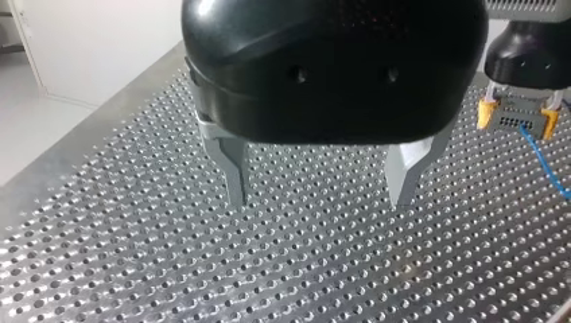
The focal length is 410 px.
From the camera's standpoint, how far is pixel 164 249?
0.399m

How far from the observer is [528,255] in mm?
432

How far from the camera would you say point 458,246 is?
0.431 meters

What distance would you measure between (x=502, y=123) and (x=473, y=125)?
0.248 metres

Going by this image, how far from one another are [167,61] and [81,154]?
0.261m

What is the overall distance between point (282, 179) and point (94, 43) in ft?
4.471

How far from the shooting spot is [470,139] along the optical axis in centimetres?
58.5

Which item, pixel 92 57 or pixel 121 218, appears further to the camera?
pixel 92 57

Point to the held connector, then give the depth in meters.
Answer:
(517,120), 0.374 meters

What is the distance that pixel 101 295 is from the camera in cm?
35.7

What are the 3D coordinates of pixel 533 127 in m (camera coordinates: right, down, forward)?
(0.219, -0.042, 0.368)

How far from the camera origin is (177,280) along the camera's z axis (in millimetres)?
375

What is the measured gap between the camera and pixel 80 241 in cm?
40.1

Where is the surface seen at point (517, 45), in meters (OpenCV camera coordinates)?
(0.183, -0.104, 0.330)

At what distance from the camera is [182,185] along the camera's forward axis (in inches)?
18.41

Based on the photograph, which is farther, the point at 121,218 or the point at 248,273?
the point at 121,218

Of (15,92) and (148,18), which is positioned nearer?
(148,18)

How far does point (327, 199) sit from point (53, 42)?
1.557m
